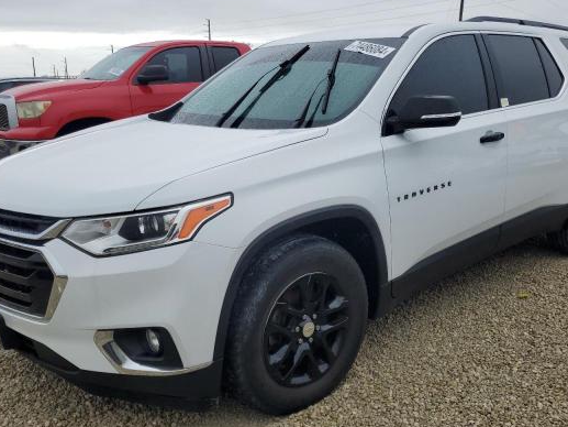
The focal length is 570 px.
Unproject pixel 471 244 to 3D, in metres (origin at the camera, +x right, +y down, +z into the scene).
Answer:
(1.14, 0.19, 3.39)

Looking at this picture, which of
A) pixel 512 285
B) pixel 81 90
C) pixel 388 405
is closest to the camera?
pixel 388 405

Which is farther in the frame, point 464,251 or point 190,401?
point 464,251

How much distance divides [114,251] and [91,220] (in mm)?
149

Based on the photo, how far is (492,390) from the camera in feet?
9.05

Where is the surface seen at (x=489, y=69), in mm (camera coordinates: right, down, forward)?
(1291, -900, 3546)

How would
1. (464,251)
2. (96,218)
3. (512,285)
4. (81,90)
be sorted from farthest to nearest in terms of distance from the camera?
(81,90), (512,285), (464,251), (96,218)

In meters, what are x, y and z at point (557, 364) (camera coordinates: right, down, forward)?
(1.47, 0.81, 2.98)

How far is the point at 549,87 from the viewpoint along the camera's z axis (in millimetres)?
4022

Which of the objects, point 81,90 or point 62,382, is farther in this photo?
point 81,90

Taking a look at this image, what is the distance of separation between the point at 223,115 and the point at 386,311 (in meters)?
1.37

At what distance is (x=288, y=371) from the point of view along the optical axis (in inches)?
99.2

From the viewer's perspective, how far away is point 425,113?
2669mm

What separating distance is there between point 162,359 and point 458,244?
1.89 m

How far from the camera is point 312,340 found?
258cm

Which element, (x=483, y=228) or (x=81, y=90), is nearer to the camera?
(x=483, y=228)

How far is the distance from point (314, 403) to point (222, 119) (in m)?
1.53

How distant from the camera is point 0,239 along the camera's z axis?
2.35 metres

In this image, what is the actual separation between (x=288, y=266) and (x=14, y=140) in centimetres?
532

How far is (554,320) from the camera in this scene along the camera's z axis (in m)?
3.51

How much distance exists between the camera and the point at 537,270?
172 inches

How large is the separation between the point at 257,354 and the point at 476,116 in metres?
1.98

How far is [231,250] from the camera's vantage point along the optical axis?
2.19 meters
